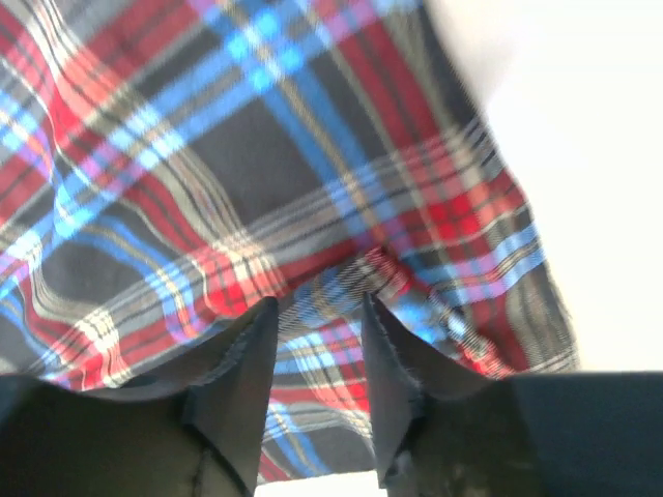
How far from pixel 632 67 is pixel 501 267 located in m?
0.080

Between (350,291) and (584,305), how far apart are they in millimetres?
104

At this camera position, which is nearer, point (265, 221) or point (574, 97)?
point (574, 97)

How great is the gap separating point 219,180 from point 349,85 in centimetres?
6.6

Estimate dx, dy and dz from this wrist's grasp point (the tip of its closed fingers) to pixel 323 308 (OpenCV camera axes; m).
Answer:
(0.001, 0.005, 0.029)

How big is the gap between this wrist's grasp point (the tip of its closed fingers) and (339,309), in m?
0.030

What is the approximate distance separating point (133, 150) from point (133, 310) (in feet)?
0.299

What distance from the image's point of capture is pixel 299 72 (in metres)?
0.142

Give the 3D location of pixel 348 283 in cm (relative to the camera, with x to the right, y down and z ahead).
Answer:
(0.6, 1.3, 17.0)

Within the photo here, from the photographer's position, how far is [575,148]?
0.479 ft

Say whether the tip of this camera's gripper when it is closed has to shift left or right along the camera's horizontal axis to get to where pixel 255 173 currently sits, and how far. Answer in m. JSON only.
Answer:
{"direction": "left", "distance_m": 0.026}

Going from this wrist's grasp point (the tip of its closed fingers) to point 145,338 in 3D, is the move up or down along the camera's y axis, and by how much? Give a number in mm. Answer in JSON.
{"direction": "down", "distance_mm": 28}

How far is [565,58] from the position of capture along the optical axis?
0.132 m

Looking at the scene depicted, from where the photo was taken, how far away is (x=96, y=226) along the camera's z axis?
0.193 metres

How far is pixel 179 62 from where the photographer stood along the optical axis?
0.147 meters

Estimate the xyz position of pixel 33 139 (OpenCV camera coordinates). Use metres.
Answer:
(-0.132, -0.049, 0.178)

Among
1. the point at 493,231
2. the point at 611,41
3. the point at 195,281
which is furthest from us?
the point at 195,281

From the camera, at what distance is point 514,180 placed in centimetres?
15.3

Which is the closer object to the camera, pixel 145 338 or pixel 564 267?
pixel 564 267

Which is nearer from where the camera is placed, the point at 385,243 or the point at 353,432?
the point at 385,243

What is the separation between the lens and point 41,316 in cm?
23.8

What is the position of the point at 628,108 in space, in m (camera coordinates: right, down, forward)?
(0.099, -0.048, 0.137)

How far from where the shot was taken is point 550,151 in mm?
148

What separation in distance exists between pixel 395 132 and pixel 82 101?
0.407 ft

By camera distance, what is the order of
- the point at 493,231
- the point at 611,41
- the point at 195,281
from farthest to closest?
the point at 195,281
the point at 493,231
the point at 611,41

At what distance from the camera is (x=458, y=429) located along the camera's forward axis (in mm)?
37
